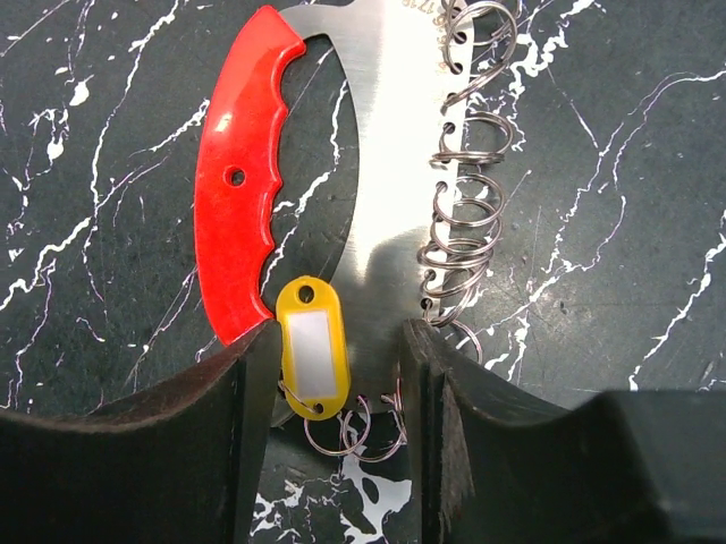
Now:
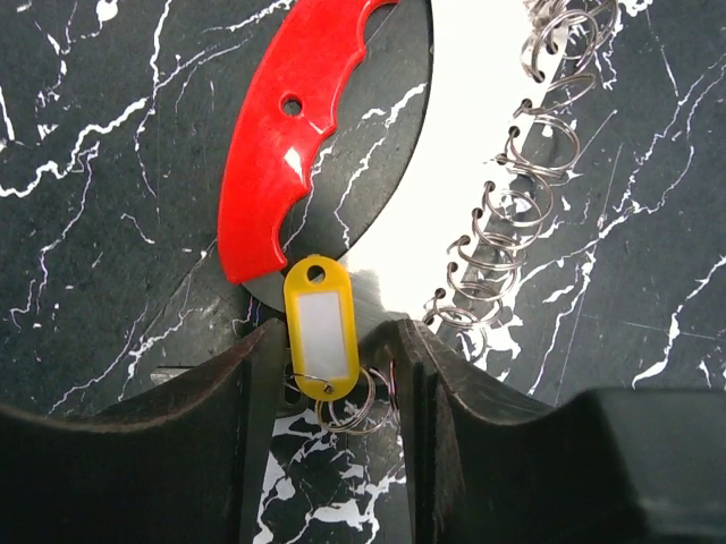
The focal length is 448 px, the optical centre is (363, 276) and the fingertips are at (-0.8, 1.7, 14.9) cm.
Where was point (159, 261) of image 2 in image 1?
[110, 356]
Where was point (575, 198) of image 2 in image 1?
[498, 264]
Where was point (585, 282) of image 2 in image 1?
[521, 349]
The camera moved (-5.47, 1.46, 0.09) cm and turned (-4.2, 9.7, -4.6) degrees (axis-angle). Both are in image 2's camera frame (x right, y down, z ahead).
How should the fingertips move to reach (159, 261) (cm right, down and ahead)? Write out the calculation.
Match in image 1: (110, 356)
Lens distortion: small
Corrected for the turn = (110, 356) rotated by (4.2, -9.7, 4.6) degrees = (-4, 304)
Parallax in x = -4 − 159 = -163 px
Pixels from centre = -4 − 363 = -367 px
Depth = (focal length × move right − pixels from centre × move ahead) ÷ parallax = (448 × (-5.47) − (-367) × 0.09) ÷ (-163) = (-2450.56 − (-33.03)) ÷ (-163) = -2417.53 ÷ (-163) = 14.8 cm
Right of the camera = (x − centre x) × depth ÷ focal length = (159 − 363) × 14.8 ÷ 448 = -6.7 cm
Down from the camera = (y − centre y) × depth ÷ focal length = (261 − 276) × 14.8 ÷ 448 = -0.5 cm
Offset = (right, down, depth) − fingertips = (-6.7, -0.5, 14.8) − (-0.8, 1.7, 14.9) = (-5.9, -2.2, -0.1) cm
Between the fingers? no
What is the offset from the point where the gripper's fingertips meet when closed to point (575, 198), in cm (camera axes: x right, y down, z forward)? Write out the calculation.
Match in image 1: (498, 264)
Lens distortion: small
Corrected for the turn = (498, 264) rotated by (4.2, -9.7, 4.6) degrees = (421, 240)
Parallax in x = 421 − 575 = -154 px
Pixels from centre = 421 − 363 = 58 px
Depth = (focal length × move right − pixels from centre × move ahead) ÷ parallax = (448 × (-5.47) − 58 × 0.09) ÷ (-154) = (-2450.56 − 5.22) ÷ (-154) = -2455.78 ÷ (-154) = 15.9 cm
Right of the camera = (x − centre x) × depth ÷ focal length = (575 − 363) × 15.9 ÷ 448 = 7.5 cm
Down from the camera = (y − centre y) × depth ÷ focal length = (198 − 276) × 15.9 ÷ 448 = -2.8 cm
Offset = (right, down, depth) − fingertips = (7.5, -2.8, 15.9) − (-0.8, 1.7, 14.9) = (8.3, -4.5, 1.0) cm
Between the fingers? no
